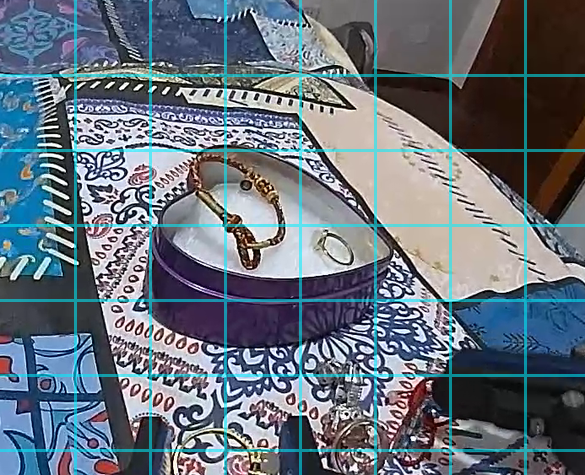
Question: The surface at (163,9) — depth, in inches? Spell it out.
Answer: Twenty-six inches.

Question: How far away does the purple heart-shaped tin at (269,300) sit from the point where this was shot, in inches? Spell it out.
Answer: Seven inches.

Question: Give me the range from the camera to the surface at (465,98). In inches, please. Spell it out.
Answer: Eighty-seven inches.

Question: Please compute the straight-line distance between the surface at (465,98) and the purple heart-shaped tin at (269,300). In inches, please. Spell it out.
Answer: Eighty-nine inches.

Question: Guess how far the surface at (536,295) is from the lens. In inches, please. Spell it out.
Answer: Twelve inches.

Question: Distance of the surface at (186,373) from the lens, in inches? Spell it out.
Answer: Seven inches.

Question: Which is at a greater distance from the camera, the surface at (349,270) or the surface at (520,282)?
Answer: The surface at (520,282).

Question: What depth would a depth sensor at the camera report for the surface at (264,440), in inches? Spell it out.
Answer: Seven inches.

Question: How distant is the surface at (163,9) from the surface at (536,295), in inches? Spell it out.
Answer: Twenty-four inches.

